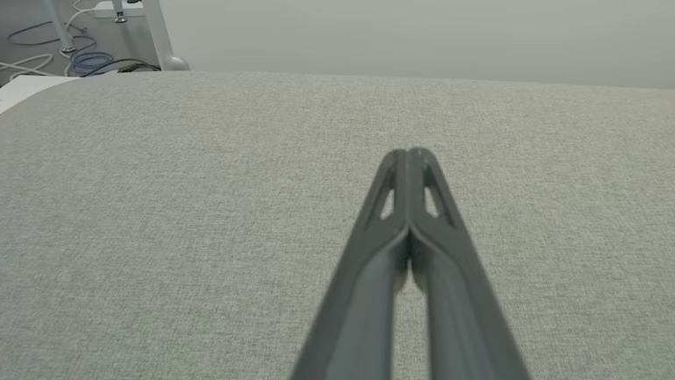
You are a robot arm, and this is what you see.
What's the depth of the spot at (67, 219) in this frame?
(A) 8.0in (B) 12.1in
B
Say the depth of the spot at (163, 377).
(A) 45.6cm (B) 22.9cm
B
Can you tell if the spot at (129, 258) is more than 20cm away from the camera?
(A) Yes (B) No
A
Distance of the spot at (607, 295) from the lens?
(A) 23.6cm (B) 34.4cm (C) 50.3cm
A
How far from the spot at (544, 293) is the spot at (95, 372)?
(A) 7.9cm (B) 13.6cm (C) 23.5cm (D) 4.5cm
C
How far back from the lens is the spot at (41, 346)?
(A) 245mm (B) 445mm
A
